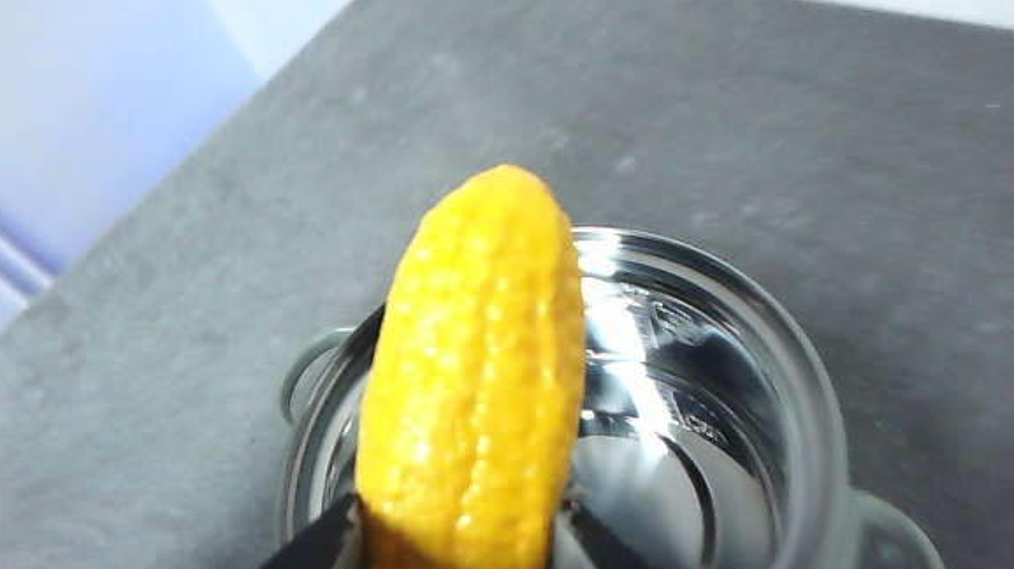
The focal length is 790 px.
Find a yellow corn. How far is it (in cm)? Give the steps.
Location: (477, 378)
Edges: (358, 468), (561, 487)
Span in pixels = √((561 - 358)² + (487 - 468)²) = 204 px
True span ≈ 3.1 cm
Distance = focal length · true span / span in pixels = 790 · 3.1 / 204 = 12.0 cm
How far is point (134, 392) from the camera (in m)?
0.633
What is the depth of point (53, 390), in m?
0.669
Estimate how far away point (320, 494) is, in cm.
37.1
